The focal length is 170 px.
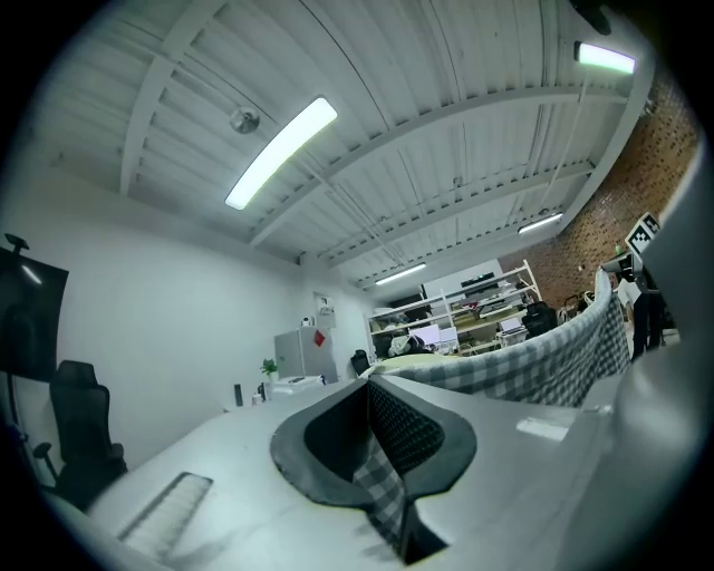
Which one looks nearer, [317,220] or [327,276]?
[317,220]

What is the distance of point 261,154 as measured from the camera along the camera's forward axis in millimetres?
851

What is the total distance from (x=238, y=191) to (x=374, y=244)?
2.075 m

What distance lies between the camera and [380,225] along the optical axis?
2485mm

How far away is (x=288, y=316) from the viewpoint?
7.274 ft

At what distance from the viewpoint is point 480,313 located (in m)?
2.894

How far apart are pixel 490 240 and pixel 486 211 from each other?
3.070 ft

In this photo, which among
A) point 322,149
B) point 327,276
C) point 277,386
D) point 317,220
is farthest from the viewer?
point 327,276

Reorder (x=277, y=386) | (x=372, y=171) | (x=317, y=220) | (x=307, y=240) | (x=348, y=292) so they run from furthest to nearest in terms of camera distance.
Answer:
(x=348, y=292), (x=307, y=240), (x=317, y=220), (x=372, y=171), (x=277, y=386)

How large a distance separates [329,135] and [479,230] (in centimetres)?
325.9

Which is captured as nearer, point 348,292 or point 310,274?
point 310,274

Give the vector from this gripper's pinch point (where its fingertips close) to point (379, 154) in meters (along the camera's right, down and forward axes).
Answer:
(0.167, -1.216, 1.117)

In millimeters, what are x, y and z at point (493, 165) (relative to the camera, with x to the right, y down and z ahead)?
(1691, -1553, 1498)

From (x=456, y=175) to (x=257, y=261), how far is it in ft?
9.157

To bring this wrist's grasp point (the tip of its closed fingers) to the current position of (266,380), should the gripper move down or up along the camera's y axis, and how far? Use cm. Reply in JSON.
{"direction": "down", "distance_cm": 99.5}

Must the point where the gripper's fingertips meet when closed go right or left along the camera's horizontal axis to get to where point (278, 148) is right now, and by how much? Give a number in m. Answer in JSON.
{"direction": "left", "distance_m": 0.543}

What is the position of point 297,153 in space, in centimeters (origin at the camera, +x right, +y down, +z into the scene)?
(-56.0, -121.6, 122.2)

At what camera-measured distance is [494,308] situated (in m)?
2.807

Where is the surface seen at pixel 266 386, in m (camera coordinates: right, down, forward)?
(-0.766, 0.806, 1.158)

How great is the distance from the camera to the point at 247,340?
5.249ft

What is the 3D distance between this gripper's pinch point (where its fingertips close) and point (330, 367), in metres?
2.015

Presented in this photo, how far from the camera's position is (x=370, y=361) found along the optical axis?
3.425 meters

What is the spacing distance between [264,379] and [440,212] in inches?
126.26

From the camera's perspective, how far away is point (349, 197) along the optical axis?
186.4 centimetres

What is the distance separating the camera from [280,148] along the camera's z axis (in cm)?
85.9

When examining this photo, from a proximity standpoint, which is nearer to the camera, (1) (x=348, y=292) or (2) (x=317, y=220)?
(2) (x=317, y=220)

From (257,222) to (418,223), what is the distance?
228.7 centimetres
